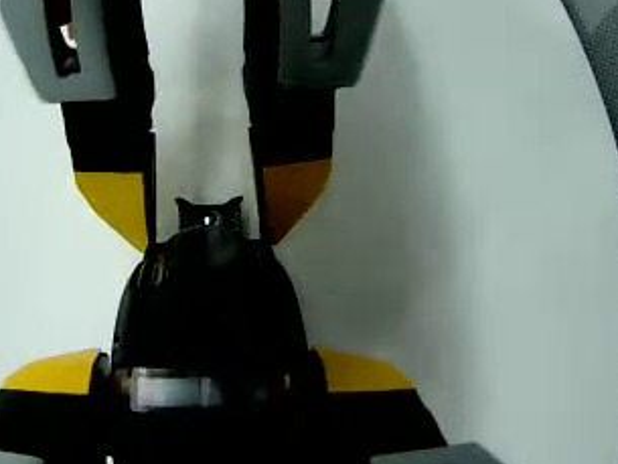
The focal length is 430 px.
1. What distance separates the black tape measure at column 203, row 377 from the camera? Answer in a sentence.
The distance from the camera to the black tape measure at column 203, row 377 is 3.1 inches.
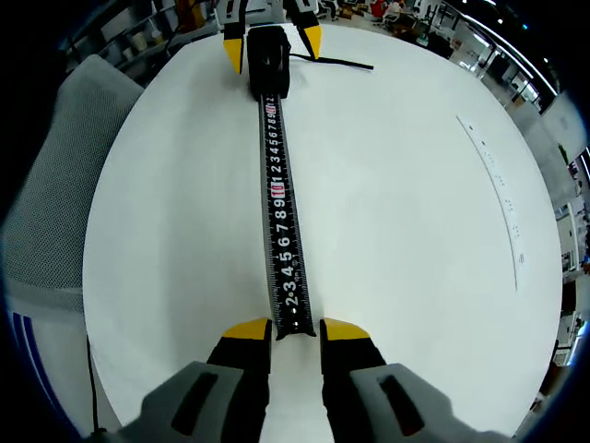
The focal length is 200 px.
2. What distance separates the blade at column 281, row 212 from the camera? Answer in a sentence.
The distance from the camera to the blade at column 281, row 212 is 5.2 inches.
